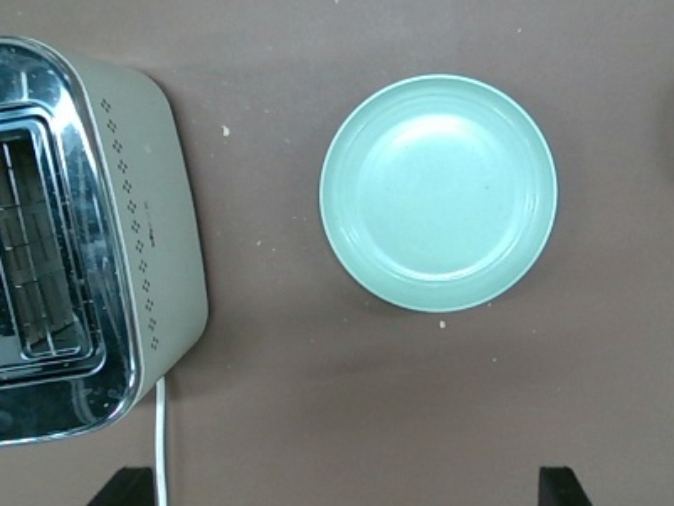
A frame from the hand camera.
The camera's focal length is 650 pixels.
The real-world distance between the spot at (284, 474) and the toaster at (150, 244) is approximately 28 centimetres.
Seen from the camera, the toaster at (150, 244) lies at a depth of 45 centimetres.
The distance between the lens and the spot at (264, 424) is 61 centimetres.
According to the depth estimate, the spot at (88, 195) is 40 centimetres from the camera.
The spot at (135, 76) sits 50 centimetres from the camera.
